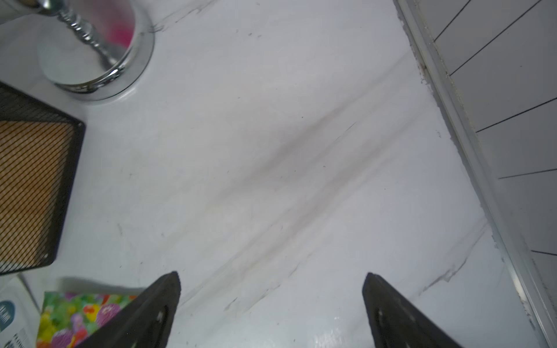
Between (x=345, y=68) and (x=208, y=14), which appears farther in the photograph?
(x=208, y=14)

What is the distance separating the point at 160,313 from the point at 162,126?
0.688 ft

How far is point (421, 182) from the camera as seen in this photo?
0.685 feet

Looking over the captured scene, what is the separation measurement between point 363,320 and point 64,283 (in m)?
0.314

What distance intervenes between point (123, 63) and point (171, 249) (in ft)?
0.706

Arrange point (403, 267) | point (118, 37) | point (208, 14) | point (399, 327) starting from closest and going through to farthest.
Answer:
point (399, 327)
point (403, 267)
point (118, 37)
point (208, 14)

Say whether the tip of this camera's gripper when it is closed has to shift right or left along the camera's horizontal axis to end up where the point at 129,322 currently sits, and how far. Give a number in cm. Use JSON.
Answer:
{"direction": "left", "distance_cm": 4.7}

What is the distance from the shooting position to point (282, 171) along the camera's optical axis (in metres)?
0.219

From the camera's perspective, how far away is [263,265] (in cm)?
20.2

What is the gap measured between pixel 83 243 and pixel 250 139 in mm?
216

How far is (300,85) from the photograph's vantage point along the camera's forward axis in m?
0.238

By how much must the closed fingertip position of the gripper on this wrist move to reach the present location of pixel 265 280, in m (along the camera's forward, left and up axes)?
(0.104, 0.008, -0.051)

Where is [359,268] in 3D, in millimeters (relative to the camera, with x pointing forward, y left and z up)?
(196, -88, -89)

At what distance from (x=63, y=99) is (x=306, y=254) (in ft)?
1.157

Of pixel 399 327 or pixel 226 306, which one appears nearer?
pixel 399 327

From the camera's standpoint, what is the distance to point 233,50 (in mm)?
252

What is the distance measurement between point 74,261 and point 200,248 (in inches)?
5.57

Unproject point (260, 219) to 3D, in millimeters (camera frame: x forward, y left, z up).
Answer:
(210, 12, -45)

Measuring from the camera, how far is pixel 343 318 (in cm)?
18.8

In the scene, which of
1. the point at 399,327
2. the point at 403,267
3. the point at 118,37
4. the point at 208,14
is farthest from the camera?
the point at 208,14

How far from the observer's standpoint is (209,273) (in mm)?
203

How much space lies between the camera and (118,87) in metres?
0.245

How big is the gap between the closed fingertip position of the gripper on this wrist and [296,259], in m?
0.113

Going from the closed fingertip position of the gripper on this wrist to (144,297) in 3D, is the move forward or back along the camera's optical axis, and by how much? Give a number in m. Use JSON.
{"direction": "back", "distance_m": 0.021}

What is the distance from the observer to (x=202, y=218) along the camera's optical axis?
8.43 inches

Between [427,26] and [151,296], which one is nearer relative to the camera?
[151,296]

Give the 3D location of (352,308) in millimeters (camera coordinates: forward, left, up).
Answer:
(190, -78, -122)
